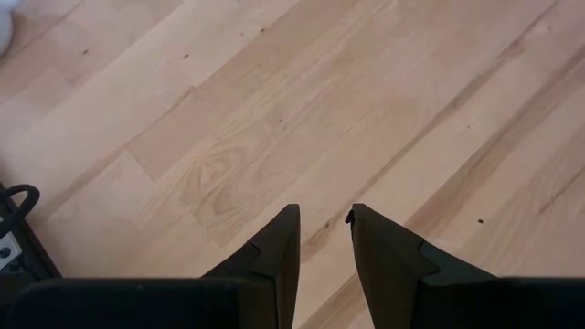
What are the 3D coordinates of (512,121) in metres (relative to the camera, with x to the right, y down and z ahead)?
(0.199, -0.043, 0.269)

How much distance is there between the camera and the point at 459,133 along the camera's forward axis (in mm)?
270

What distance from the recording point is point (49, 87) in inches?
12.53

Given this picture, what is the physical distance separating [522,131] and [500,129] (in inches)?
0.74

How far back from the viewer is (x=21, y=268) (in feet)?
0.772

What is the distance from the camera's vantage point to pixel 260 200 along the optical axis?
0.272 metres

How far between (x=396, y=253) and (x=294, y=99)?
0.793 ft

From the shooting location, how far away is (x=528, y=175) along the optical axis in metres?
0.257

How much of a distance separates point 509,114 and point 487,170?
0.192ft

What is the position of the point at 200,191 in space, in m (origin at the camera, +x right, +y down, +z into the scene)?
(-0.089, 0.022, 0.279)

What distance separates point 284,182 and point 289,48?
0.139 m

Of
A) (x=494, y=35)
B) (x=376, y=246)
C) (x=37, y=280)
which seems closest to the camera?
(x=376, y=246)

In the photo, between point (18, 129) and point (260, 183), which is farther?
point (18, 129)

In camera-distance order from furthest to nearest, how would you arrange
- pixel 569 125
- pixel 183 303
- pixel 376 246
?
pixel 569 125, pixel 376 246, pixel 183 303

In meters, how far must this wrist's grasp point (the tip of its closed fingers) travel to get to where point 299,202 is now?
0.160

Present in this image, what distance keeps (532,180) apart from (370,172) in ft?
0.458

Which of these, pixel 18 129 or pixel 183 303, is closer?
pixel 183 303

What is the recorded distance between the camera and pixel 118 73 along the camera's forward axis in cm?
31.5

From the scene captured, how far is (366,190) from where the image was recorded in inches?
10.49

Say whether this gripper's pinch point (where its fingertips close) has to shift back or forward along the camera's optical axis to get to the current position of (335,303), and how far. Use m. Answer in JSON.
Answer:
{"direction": "forward", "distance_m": 0.138}

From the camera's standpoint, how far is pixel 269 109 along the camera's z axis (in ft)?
0.956

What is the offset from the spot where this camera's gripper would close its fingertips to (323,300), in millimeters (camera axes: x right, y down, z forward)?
(14, 93, 140)

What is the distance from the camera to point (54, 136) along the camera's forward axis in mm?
304

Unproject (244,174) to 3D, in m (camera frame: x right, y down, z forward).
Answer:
(-0.047, 0.006, 0.279)

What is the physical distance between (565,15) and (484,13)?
74mm

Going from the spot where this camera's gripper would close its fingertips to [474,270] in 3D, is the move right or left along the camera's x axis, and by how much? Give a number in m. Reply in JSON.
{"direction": "right", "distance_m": 0.027}
